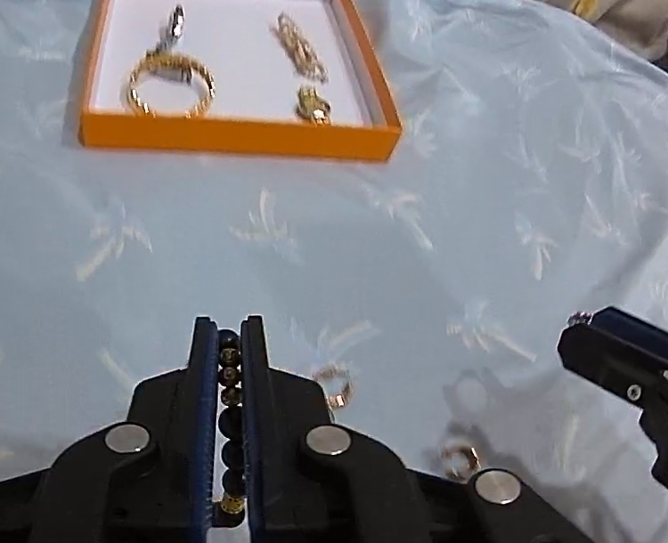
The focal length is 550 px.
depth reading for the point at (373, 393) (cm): 25.0
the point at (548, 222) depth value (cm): 37.7
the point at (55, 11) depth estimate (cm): 37.9
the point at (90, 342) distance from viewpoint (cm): 22.5
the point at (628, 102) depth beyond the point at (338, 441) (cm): 49.0
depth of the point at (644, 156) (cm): 50.0
